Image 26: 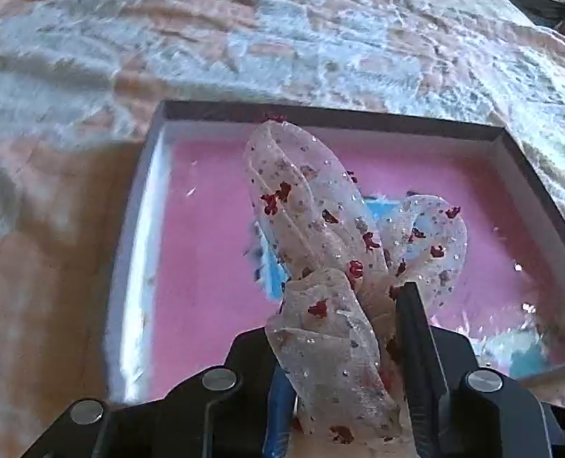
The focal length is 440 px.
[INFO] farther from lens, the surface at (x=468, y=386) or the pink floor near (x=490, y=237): the pink floor near (x=490, y=237)
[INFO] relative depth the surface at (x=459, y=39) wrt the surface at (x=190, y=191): 10.3 in
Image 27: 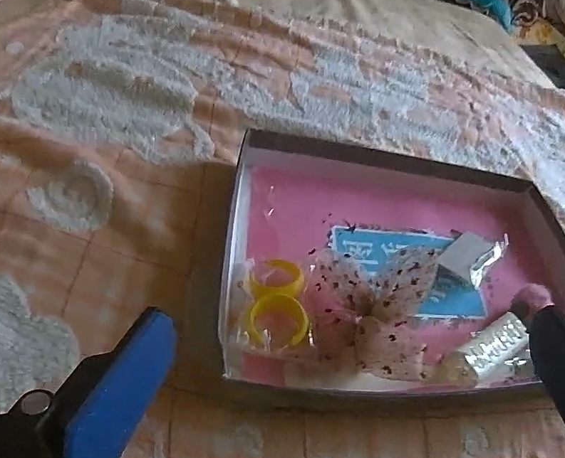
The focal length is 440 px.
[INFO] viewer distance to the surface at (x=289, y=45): 22.7 in
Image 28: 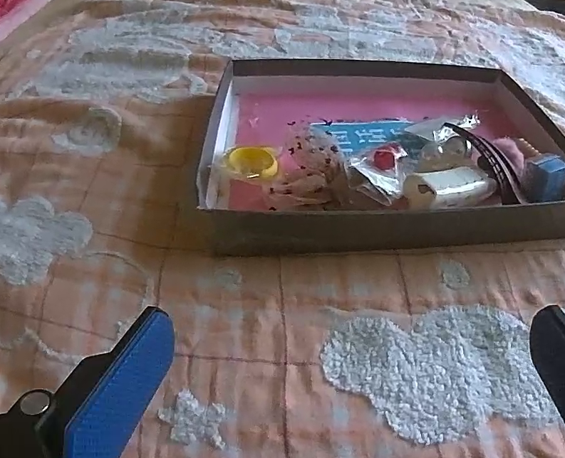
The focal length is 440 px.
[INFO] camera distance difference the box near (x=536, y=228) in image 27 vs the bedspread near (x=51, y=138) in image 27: 2.3 in
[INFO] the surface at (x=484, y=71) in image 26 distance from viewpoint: 20.3 in
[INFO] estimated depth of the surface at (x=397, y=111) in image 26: 16.3 in
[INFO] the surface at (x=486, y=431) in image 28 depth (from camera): 7.9 in
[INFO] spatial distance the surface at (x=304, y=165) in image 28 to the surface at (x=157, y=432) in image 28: 8.0 in
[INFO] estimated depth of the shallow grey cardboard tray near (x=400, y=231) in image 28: 10.7 in
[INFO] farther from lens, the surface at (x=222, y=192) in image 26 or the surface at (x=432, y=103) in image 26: the surface at (x=432, y=103) in image 26
